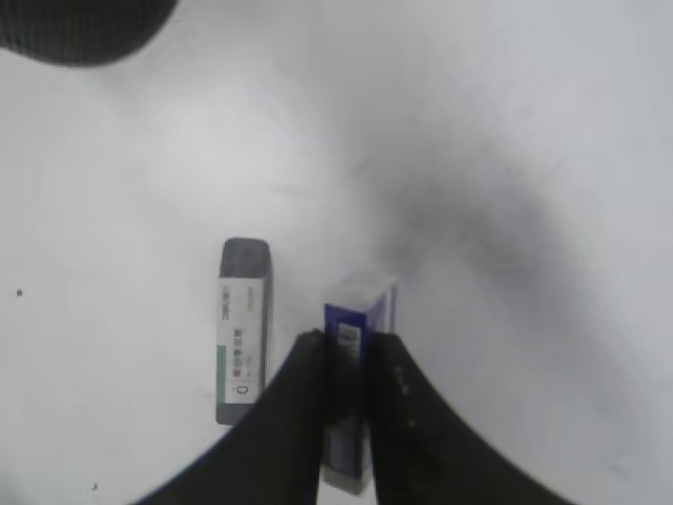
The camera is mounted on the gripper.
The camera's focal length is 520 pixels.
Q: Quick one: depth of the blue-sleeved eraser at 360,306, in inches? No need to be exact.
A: 4 in
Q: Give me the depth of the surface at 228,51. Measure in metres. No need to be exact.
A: 0.18 m
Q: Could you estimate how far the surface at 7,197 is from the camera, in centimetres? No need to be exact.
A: 18 cm
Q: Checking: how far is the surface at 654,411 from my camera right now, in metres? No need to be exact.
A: 0.20 m
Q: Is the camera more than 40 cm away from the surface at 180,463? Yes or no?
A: no
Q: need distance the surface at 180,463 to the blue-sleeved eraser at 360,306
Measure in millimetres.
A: 133 mm
